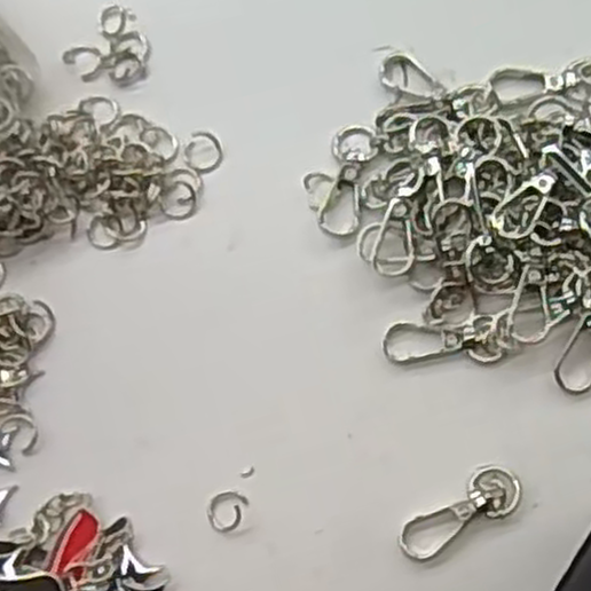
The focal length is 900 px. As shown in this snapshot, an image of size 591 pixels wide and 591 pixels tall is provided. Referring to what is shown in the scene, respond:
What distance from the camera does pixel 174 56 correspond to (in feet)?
1.07

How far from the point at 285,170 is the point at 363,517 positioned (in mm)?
117

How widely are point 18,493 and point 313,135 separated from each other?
0.15 meters

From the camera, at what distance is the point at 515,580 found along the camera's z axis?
25.7 cm

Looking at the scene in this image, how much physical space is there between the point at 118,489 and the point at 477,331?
121mm

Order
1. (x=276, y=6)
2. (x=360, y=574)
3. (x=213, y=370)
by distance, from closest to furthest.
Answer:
(x=360, y=574) < (x=213, y=370) < (x=276, y=6)

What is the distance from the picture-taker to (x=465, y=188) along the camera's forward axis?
0.29 metres

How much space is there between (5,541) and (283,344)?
102 millimetres

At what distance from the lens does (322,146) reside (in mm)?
307

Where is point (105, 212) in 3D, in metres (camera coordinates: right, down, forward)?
(-0.060, -0.026, 0.307)

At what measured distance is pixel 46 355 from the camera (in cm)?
29.8

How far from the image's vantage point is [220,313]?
0.970ft

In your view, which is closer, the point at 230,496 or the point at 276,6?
the point at 230,496

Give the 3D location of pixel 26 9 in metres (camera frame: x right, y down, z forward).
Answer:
(-0.090, -0.096, 0.332)

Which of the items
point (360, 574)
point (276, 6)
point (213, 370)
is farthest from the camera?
point (276, 6)

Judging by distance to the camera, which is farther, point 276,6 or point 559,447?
point 276,6

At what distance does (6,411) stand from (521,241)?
169 mm

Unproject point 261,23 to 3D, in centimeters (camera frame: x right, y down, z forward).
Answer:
(-1.0, -9.3, 32.6)

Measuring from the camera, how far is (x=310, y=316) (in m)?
0.29

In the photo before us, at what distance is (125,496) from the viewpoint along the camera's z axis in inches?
11.06

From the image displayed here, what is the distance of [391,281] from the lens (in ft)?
0.95

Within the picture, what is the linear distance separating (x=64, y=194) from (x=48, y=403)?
2.68 inches

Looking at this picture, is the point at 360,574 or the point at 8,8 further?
the point at 8,8
